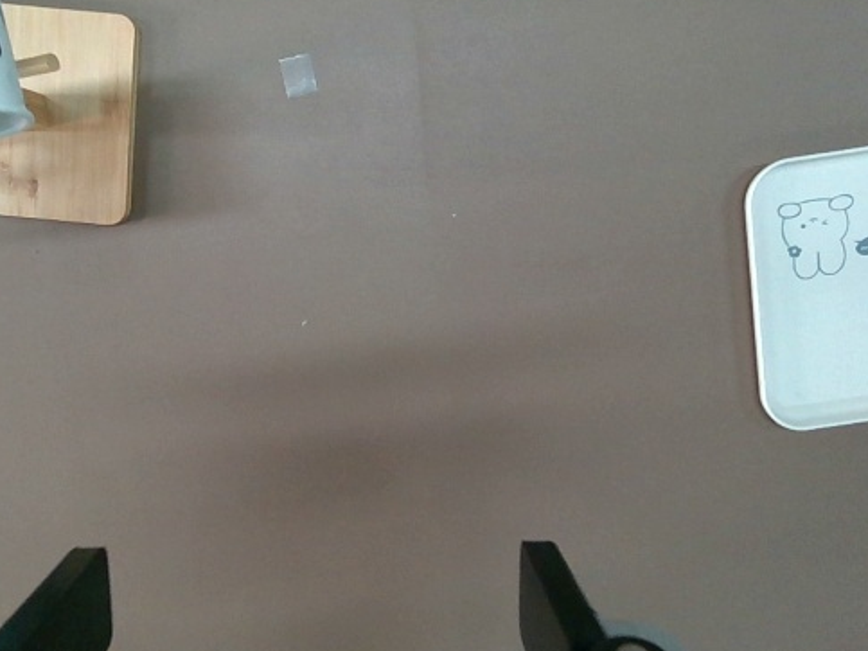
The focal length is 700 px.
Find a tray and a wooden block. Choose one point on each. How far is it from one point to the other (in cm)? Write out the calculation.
Tray: pixel (838, 222), depth ≈ 54.5 cm
Wooden block: pixel (67, 168), depth ≈ 54.2 cm
Gap in the image plane ≈ 60.8 cm
Depth gap = 54.5 - 54.2 = 0.3 cm
Distance = sqrt(gap in the image plane^2 + depth gap^2) = sqrt(60.8^2 + 0.3^2) = 60.8 cm
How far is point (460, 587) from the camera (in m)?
0.590
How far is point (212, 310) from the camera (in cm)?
56.4
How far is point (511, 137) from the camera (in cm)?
54.3
